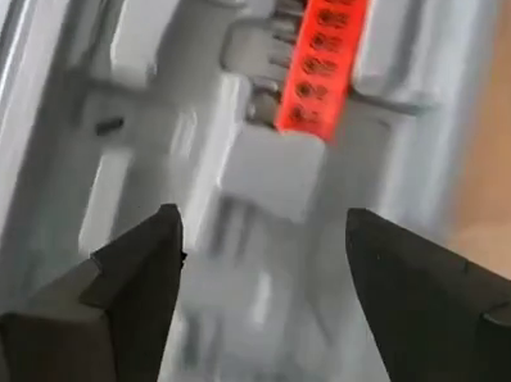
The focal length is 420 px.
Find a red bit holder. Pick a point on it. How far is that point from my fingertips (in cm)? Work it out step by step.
Where the fingertips would meet: at (264, 227), depth ≈ 11.0 cm
Red bit holder: at (331, 30), depth ≈ 12.6 cm
Forward = object depth - fingertip depth = 12.6 - 11.0 = 1.6 cm
Right of the fingertips ≈ 2.2 cm
Down from the fingertips ≈ -5.7 cm
Straight-line distance = √(forward² + right² + down²) = √(1.6² + 2.2² + (-5.7)²) = 6.3 cm
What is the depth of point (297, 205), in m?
0.125
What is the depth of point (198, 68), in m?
0.135
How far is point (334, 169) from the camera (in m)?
0.133
